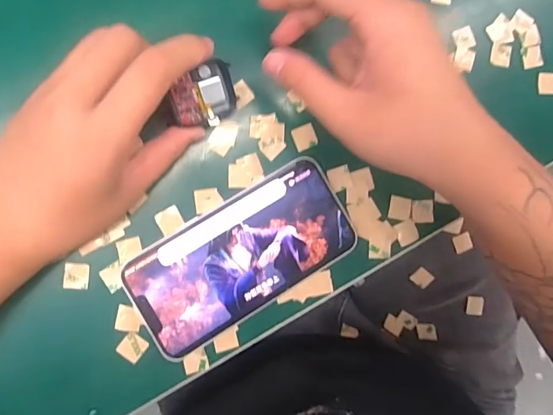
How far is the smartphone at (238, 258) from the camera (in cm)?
28.3
